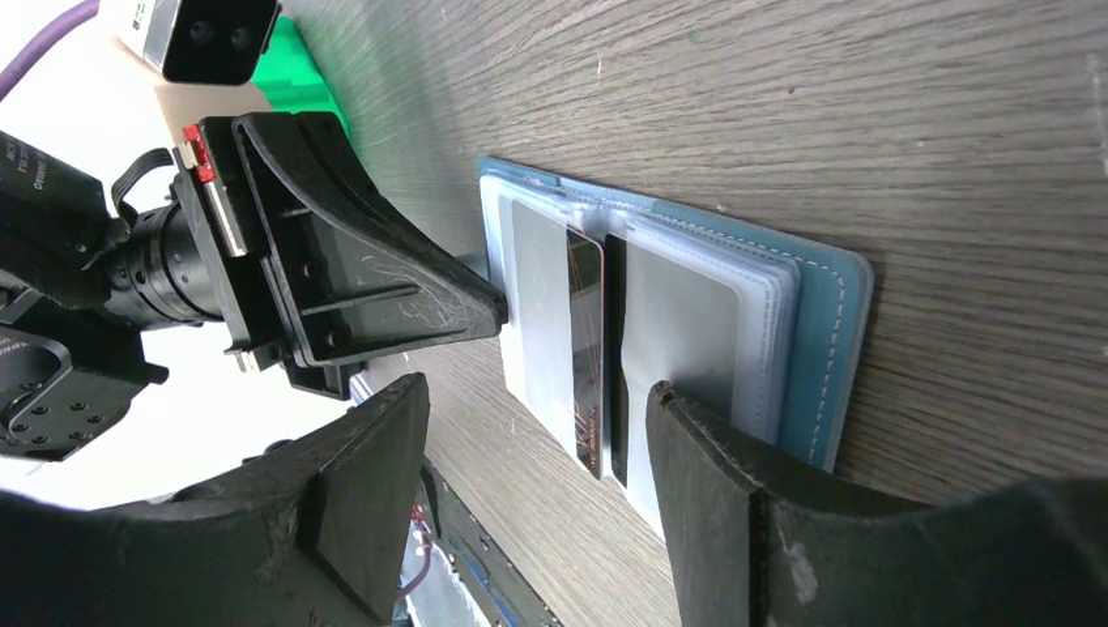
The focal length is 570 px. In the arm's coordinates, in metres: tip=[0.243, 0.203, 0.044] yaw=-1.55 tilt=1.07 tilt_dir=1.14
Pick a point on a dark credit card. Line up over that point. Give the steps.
Dark credit card: at (588, 353)
Spot straight below the gripper: (623, 359)
Gap right in the image ≈ -0.013 m
Gap up in the image ≈ -0.004 m
Image right, in the arm's axes = (cos(yaw), sin(yaw)) = (cos(-1.55), sin(-1.55)) = (0.021, -1.000)
Image up, in the arm's axes = (-sin(yaw), cos(yaw)) = (1.000, 0.021)
Move = gap right × image right + gap up × image up = -0.013 × (0.021, -1.000) + (-0.004) × (1.000, 0.021) = (-0.004, 0.013) m
Target = tip + move = (0.243, 0.203) + (-0.004, 0.013) = (0.239, 0.216) m
Length of the move = √((-0.004)² + 0.013²) = 0.014 m
Lined up to begin with (within 0.02 m)? 0.014 < 0.02, so yes
